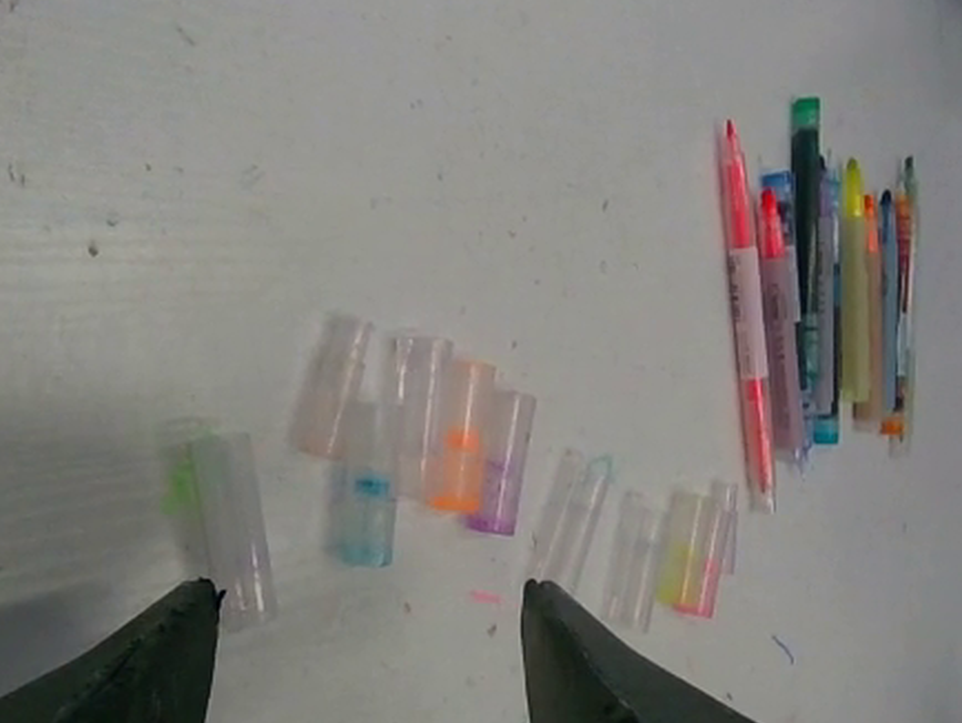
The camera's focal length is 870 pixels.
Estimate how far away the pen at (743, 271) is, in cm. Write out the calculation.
Actual size ≈ 14.7 cm
Edges: (730, 120), (764, 509)
Apparent size = √((764 − 730)² + (509 − 120)²) = 390 px
Distance = focal length × actual size / apparent size = 870 × 14.7 / 390 = 32.8 cm
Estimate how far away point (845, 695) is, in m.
0.404
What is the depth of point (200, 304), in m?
0.180
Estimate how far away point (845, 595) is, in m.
0.398
